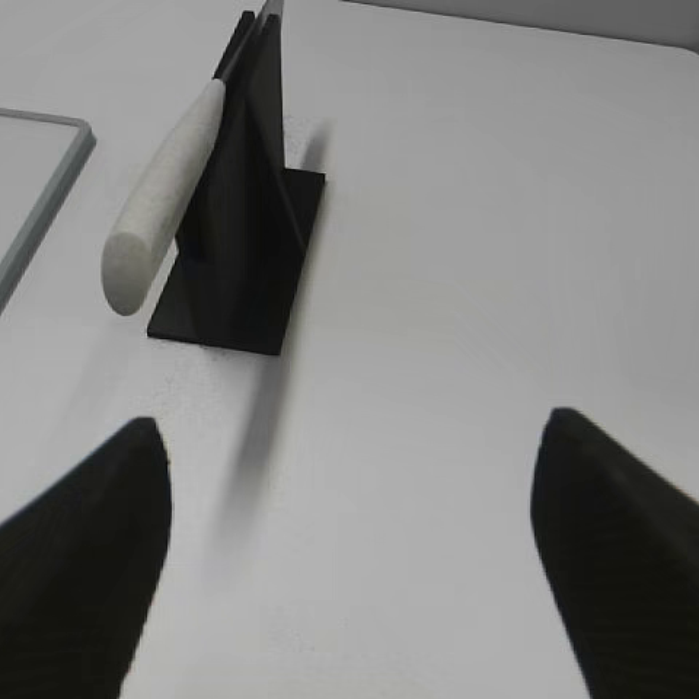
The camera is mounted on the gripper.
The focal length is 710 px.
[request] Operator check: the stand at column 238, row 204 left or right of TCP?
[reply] Left
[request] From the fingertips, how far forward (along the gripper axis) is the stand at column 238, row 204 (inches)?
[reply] Around 11in
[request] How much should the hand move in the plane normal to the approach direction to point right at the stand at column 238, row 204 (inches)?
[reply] 2in to the left, 1in down
